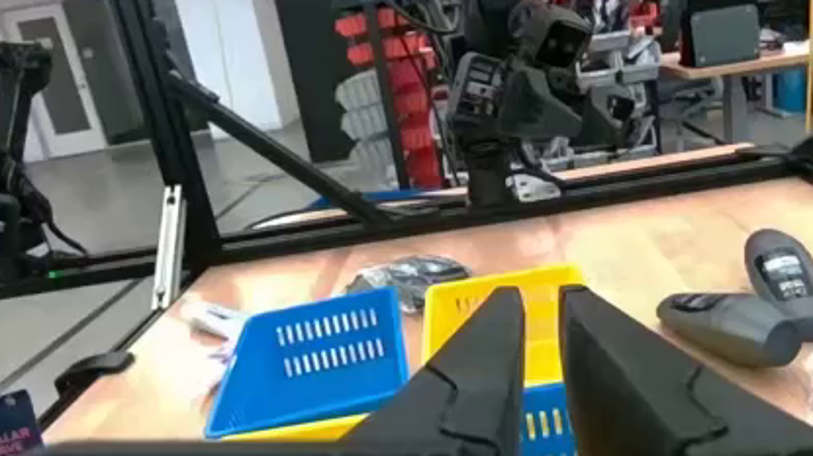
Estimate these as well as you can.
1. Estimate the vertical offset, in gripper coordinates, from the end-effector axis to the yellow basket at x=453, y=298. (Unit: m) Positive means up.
-0.180
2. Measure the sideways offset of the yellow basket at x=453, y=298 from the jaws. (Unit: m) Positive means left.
0.029
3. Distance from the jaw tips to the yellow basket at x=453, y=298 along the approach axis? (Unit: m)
0.330
